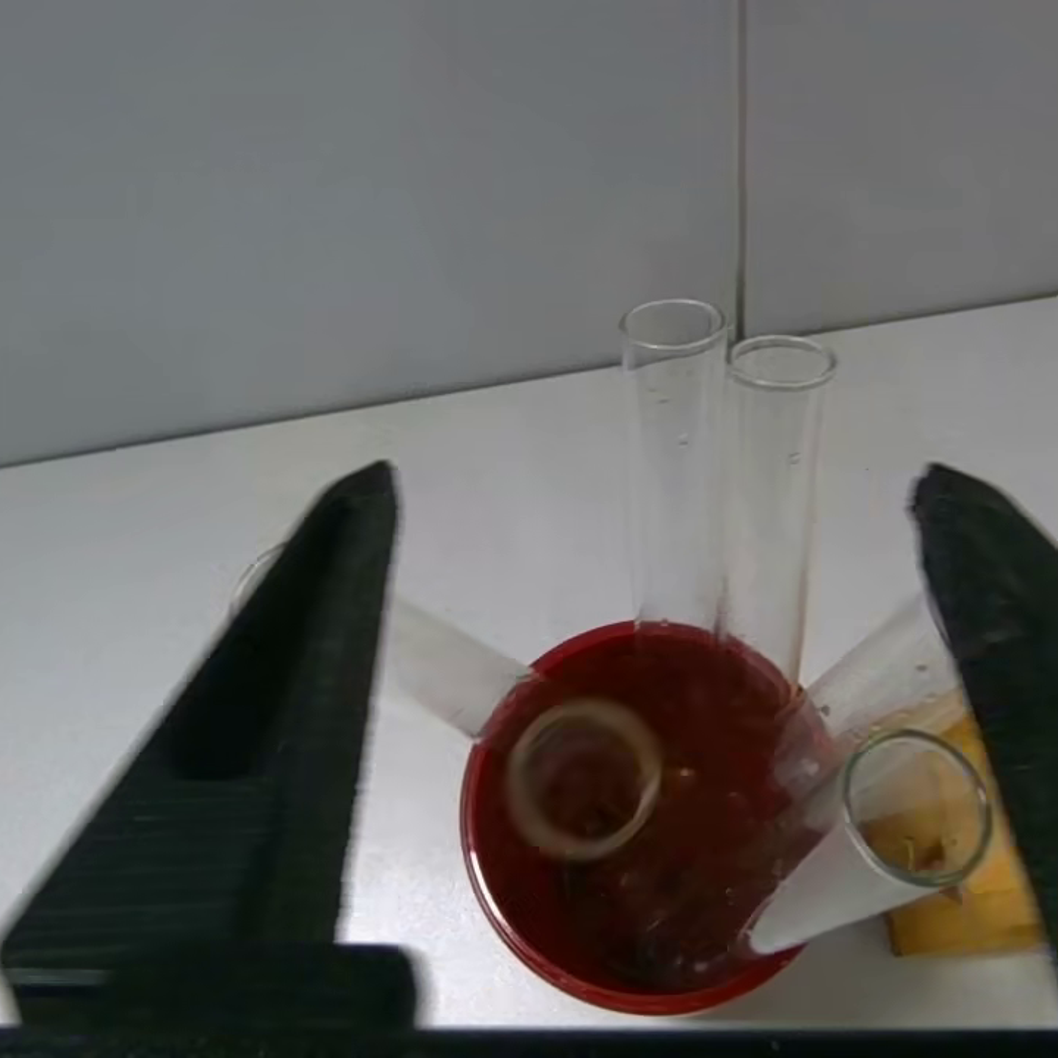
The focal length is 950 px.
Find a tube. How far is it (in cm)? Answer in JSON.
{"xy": [779, 369], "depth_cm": 37.6}
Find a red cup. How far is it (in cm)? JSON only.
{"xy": [595, 663], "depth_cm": 22.9}
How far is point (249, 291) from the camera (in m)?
0.334
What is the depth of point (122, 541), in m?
0.383
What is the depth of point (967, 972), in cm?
25.9
